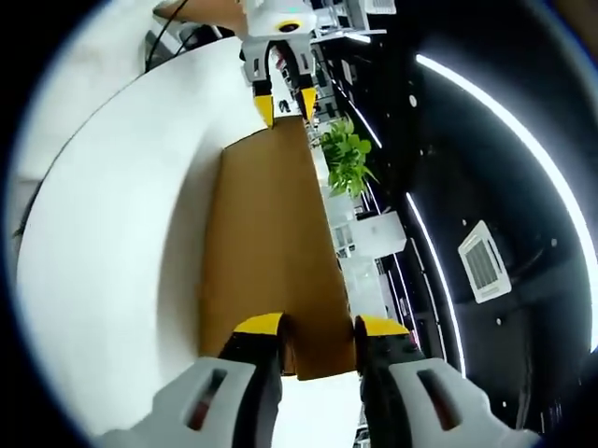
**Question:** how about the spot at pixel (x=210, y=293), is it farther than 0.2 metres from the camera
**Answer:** No

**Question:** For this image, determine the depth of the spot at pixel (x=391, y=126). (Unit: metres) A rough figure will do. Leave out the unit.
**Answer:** 3.8

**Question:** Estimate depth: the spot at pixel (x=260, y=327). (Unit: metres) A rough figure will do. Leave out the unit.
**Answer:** 0.1

